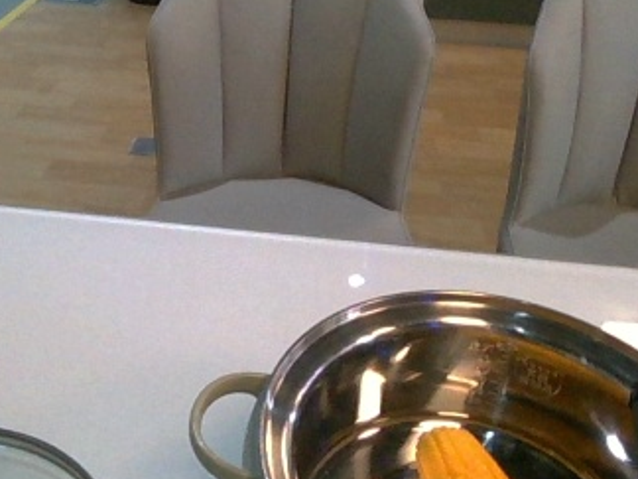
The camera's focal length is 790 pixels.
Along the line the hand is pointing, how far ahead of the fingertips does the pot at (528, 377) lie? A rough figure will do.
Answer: 27cm
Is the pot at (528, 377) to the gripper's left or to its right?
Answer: right
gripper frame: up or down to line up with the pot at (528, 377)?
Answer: down
